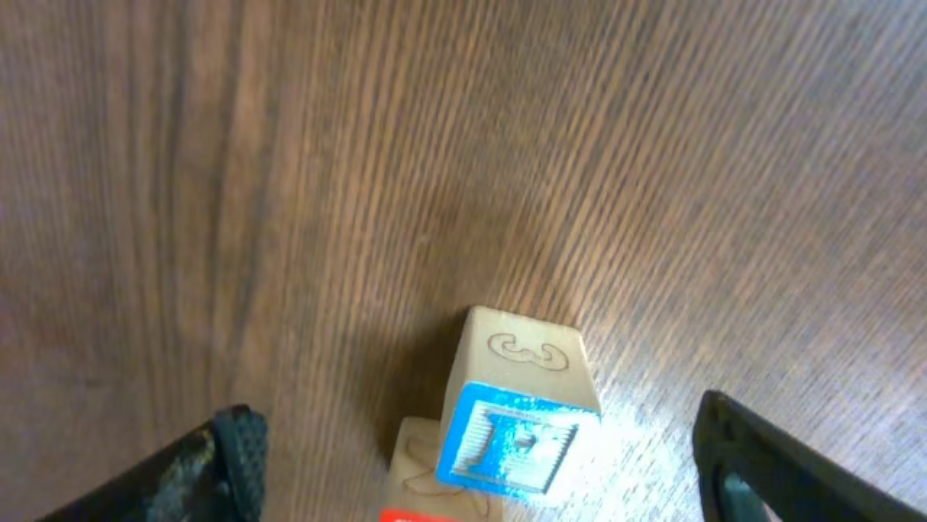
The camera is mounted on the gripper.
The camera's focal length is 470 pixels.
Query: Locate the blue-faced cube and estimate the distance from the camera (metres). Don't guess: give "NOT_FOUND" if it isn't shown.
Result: (517,422), 0.096 meters
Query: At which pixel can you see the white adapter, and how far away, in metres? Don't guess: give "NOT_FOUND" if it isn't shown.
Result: NOT_FOUND
